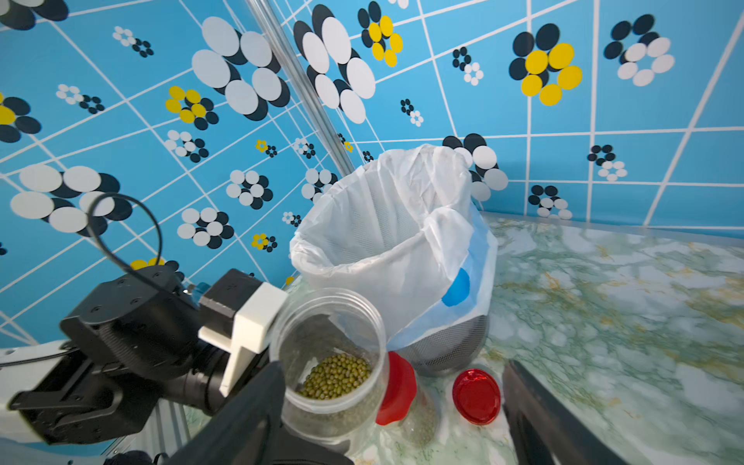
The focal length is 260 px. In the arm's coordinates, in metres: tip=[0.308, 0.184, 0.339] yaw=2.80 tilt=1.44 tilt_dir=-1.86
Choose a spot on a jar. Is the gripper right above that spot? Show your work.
Jar: pixel (409, 415)
Where the gripper would land: below the picture
Offset right in the picture ~ -0.062 m
Offset up in the picture ~ 0.083 m
Picture right, in the arm's axes = (cos(yaw), sin(yaw)) = (cos(2.80), sin(2.80)) = (-0.942, 0.335)
Picture up, in the arm's axes = (-sin(yaw), cos(yaw)) = (-0.335, -0.942)
Move = offset right * picture right + offset up * picture up = -0.062 * (-0.942, 0.335) + 0.083 * (-0.335, -0.942) = (0.031, -0.099) m
New position = tip + move = (0.308, 0.184) + (0.031, -0.099) = (0.339, 0.085) m
Distance to move = sqrt(0.031**2 + (-0.099)**2) = 0.104 m
Lined up (within 0.02 m)? 0.104 >= 0.02, so no
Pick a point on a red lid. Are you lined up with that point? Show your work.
Red lid: pixel (476, 394)
Where the gripper would land: below the picture
Offset right in the picture ~ 0.013 m
Offset up in the picture ~ 0.130 m
Picture right, in the arm's axes = (cos(yaw), sin(yaw)) = (cos(2.80), sin(2.80)) = (-0.942, 0.335)
Picture up, in the arm's axes = (-sin(yaw), cos(yaw)) = (-0.335, -0.942)
Move = offset right * picture right + offset up * picture up = 0.013 * (-0.942, 0.335) + 0.130 * (-0.335, -0.942) = (-0.056, -0.118) m
New position = tip + move = (0.308, 0.184) + (-0.056, -0.118) = (0.252, 0.066) m
Distance to move = sqrt((-0.056)**2 + (-0.118)**2) = 0.131 m
Lined up (within 0.02 m)? 0.131 >= 0.02, so no
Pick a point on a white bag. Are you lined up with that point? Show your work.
White bag: pixel (383, 236)
Where the gripper would land: below the picture
Offset right in the picture ~ -0.073 m
Offset up in the picture ~ 0.332 m
Picture right, in the arm's axes = (cos(yaw), sin(yaw)) = (cos(2.80), sin(2.80)) = (-0.942, 0.335)
Picture up, in the arm's axes = (-sin(yaw), cos(yaw)) = (-0.335, -0.942)
Move = offset right * picture right + offset up * picture up = -0.073 * (-0.942, 0.335) + 0.332 * (-0.335, -0.942) = (-0.042, -0.337) m
New position = tip + move = (0.308, 0.184) + (-0.042, -0.337) = (0.266, -0.153) m
Distance to move = sqrt((-0.042)**2 + (-0.337)**2) = 0.340 m
Lined up (within 0.02 m)? 0.340 >= 0.02, so no
